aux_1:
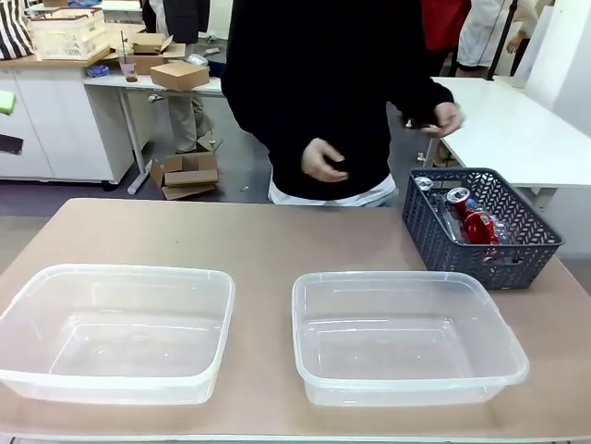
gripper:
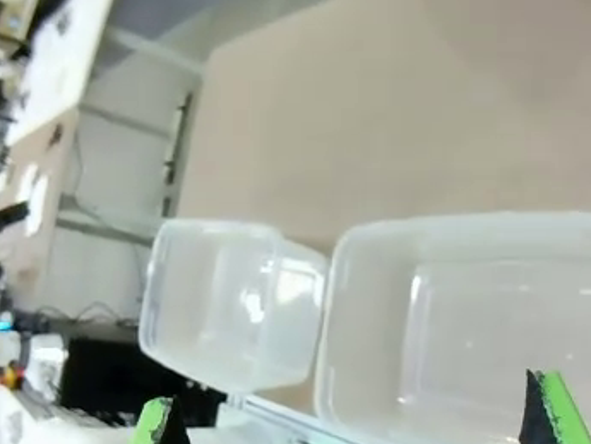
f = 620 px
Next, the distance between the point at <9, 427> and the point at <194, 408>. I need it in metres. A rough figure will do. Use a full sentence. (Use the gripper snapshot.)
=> The actual distance between the point at <9, 427> and the point at <194, 408> is close to 0.7 meters.
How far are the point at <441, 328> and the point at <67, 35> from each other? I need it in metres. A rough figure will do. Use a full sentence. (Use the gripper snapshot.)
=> Going straight from the point at <441, 328> to the point at <67, 35> covers 2.4 meters.
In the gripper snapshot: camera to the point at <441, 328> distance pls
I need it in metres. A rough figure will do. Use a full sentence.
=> The point at <441, 328> lies at roughly 0.6 meters from the camera.
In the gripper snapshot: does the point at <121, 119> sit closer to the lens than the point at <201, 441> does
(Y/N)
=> N.
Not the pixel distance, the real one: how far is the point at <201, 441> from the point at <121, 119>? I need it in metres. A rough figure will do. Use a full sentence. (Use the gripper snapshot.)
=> The distance of the point at <201, 441> from the point at <121, 119> is about 2.9 meters.
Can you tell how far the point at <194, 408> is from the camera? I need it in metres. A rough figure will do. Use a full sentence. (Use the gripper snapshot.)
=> The point at <194, 408> has a depth from the camera of 2.2 meters.
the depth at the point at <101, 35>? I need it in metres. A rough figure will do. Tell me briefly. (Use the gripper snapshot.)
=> The point at <101, 35> is at a depth of 2.2 meters.
